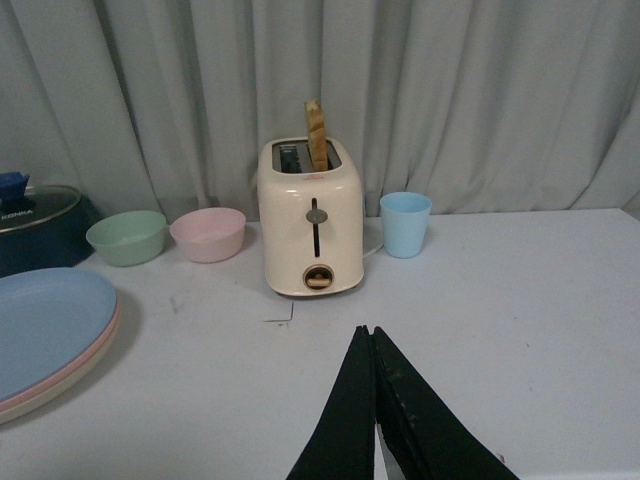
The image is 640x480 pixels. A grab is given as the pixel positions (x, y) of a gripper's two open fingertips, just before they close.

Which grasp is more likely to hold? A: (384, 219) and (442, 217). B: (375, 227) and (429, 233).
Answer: B

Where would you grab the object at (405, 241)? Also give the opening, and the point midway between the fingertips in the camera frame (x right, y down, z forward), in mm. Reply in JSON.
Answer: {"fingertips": [[374, 223], [431, 231]], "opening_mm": 84, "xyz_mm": [122, -26, 592]}

